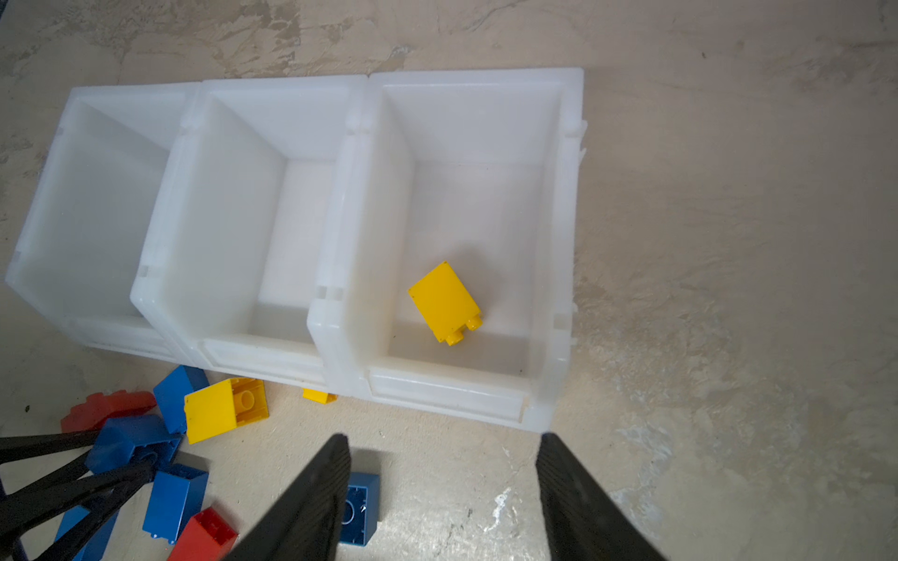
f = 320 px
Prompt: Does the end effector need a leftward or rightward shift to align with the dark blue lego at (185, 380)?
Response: left

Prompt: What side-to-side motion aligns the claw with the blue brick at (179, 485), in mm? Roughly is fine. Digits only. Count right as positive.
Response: -191

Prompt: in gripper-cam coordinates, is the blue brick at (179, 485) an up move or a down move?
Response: down

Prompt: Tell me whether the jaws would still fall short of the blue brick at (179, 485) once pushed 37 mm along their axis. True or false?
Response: True

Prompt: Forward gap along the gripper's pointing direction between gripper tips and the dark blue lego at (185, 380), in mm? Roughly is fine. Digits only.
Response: 126

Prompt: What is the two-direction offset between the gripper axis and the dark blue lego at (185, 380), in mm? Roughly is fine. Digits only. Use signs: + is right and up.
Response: (-199, -92)

